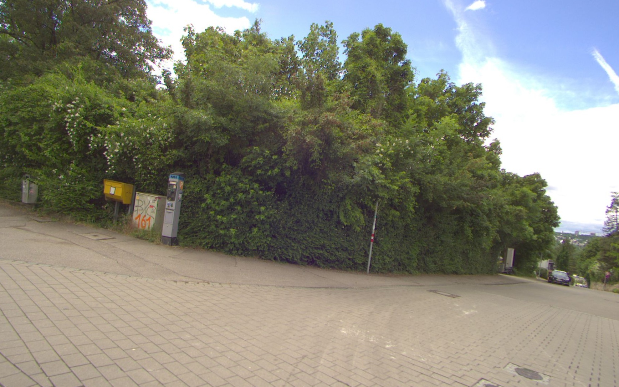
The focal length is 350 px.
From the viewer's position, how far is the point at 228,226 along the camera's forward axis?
9448 millimetres

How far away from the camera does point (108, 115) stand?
1026 cm

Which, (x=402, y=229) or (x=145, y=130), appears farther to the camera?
(x=402, y=229)

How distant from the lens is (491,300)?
11.2 metres

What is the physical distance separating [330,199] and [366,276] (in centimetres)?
263

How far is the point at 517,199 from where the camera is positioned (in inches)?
1060

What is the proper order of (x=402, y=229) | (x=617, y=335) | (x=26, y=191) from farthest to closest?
(x=402, y=229) → (x=26, y=191) → (x=617, y=335)

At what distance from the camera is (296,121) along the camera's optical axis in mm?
9857

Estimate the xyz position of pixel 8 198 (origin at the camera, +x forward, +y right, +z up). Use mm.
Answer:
(11973, -10453, -153)

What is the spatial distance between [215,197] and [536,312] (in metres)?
9.60

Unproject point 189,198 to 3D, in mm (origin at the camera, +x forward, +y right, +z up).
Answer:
(9786, -3355, -128)

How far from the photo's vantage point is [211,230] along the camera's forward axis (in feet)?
31.1

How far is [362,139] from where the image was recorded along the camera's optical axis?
9.57 m

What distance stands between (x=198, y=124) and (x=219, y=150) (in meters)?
1.88

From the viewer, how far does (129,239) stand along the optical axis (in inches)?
360

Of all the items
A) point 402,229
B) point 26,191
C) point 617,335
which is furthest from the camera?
point 402,229

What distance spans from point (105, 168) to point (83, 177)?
68 centimetres

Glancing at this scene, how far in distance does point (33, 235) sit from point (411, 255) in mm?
12957

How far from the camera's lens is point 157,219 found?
963cm

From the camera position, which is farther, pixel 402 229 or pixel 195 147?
pixel 402 229

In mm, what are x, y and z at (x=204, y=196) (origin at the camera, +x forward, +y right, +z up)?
(9762, -2945, -74)

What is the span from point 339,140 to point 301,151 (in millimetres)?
1114
